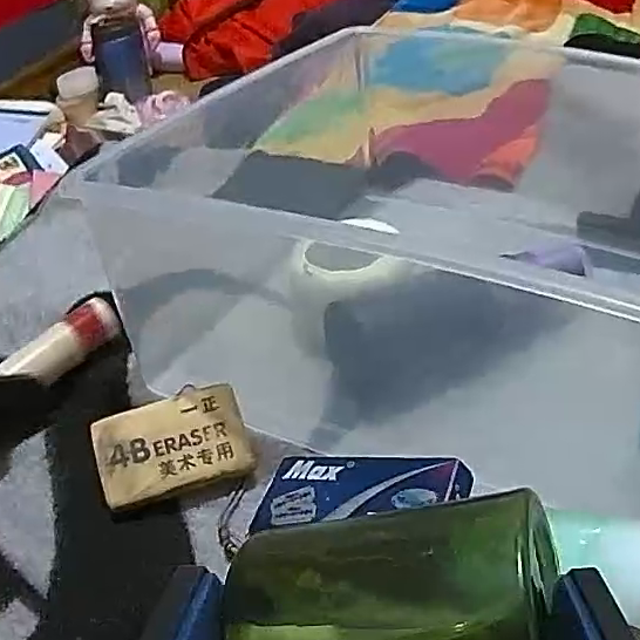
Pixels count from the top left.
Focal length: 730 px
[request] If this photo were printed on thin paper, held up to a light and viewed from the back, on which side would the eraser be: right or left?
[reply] right
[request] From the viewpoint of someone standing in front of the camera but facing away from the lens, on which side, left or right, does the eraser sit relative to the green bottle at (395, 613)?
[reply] left
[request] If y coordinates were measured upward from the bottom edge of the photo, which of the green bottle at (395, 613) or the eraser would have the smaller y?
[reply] the green bottle
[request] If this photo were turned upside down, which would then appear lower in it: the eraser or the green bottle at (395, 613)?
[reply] the eraser
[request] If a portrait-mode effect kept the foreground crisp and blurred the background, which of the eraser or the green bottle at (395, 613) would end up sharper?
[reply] the green bottle
